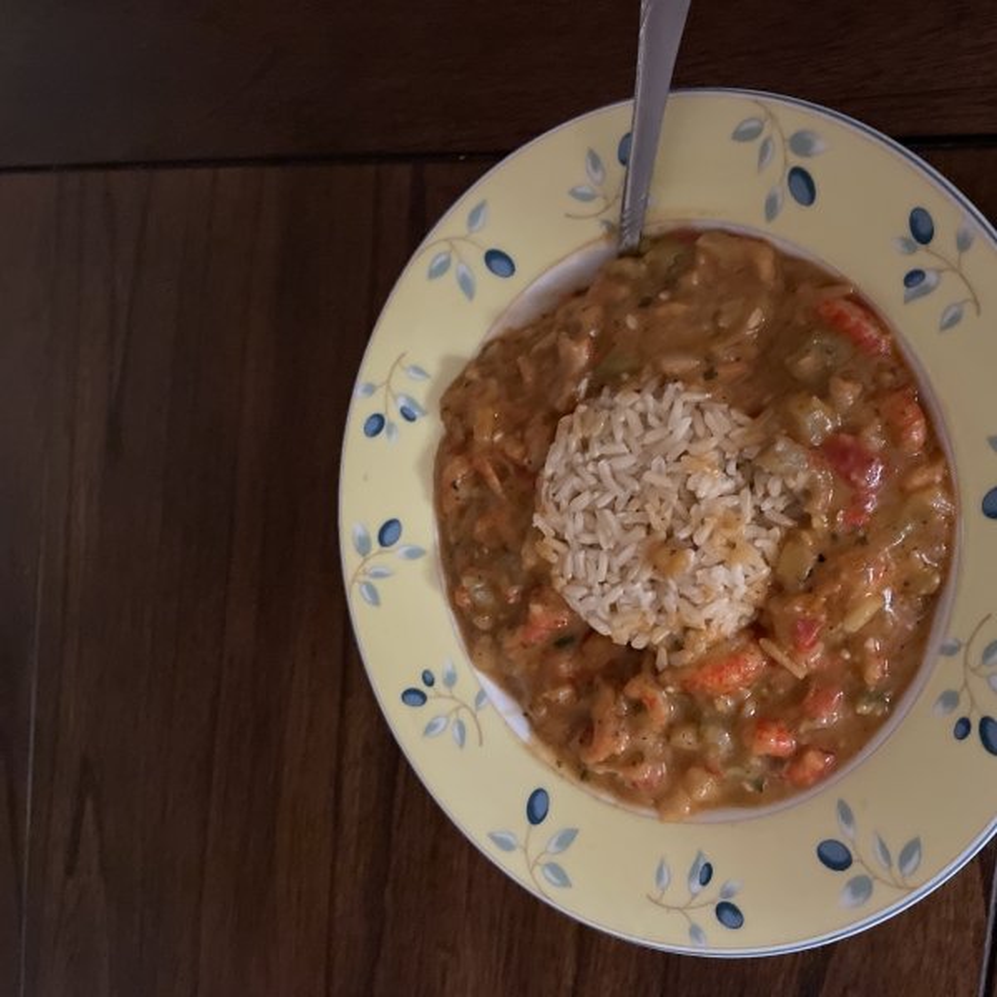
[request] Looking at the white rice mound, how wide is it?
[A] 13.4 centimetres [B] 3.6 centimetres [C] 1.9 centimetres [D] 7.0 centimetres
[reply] D
